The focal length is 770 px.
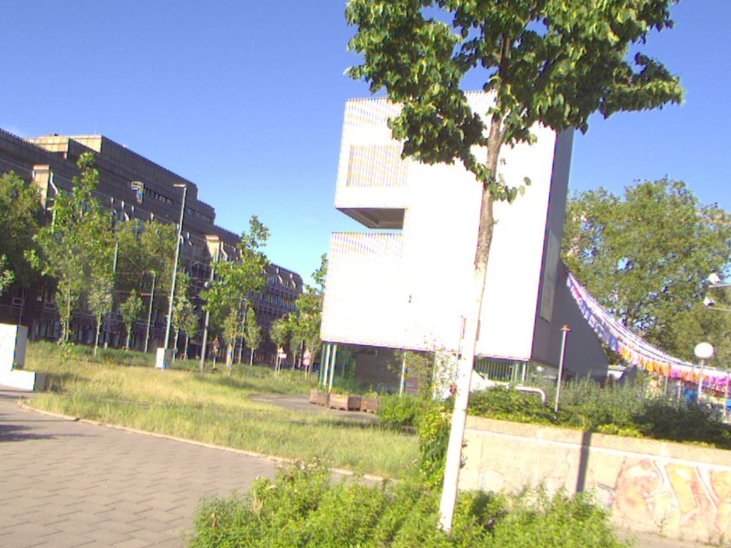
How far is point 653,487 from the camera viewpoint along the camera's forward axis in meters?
8.31

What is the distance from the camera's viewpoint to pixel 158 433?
1090cm

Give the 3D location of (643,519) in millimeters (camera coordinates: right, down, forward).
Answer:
(2867, 2494, 8302)

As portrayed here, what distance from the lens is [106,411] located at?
1226 cm

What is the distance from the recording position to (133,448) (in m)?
9.13

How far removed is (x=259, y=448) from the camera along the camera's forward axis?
1037 centimetres

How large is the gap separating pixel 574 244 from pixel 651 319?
1308cm

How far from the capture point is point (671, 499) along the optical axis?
8.26 metres

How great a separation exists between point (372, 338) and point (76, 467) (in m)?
27.9

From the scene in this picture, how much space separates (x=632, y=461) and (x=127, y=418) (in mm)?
7239

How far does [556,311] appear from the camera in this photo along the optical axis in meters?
37.5

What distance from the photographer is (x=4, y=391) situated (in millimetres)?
15923

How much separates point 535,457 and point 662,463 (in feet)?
4.11

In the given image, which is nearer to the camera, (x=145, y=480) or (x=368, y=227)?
(x=145, y=480)

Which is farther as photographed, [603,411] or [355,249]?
[355,249]

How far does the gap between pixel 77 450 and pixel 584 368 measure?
44678 mm

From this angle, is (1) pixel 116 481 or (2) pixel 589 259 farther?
(2) pixel 589 259

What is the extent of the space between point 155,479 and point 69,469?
857 mm

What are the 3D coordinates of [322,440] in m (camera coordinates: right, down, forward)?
(-0.73, 2.69, 12.71)

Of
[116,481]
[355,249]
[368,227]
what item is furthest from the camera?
[368,227]

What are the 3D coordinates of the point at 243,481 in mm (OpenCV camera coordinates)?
(-1307, 2134, 7940)

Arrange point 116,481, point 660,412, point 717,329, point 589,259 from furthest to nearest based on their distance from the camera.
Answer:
point 589,259, point 717,329, point 660,412, point 116,481

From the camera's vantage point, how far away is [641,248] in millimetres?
70295
